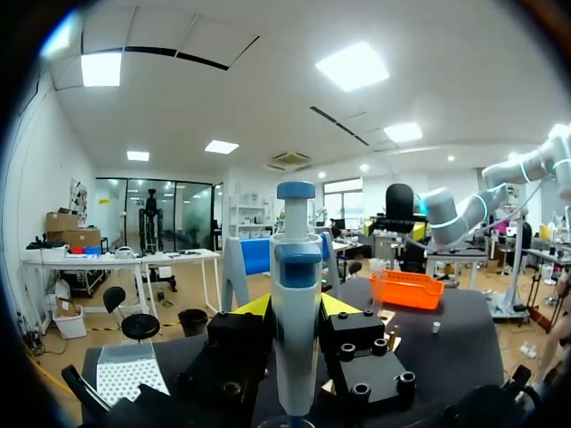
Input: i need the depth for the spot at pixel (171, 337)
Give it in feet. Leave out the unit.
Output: 4.2
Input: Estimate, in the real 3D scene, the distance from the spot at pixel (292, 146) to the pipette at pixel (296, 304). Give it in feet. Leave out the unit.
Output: 13.1
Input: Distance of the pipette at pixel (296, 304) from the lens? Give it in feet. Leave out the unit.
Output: 0.3
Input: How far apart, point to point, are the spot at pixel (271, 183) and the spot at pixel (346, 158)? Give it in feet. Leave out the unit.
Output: 7.7
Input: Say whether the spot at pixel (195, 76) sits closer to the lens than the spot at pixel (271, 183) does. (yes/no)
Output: Yes
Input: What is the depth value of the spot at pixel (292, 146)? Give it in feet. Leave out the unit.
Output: 12.5
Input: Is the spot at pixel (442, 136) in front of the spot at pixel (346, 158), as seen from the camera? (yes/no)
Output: Yes
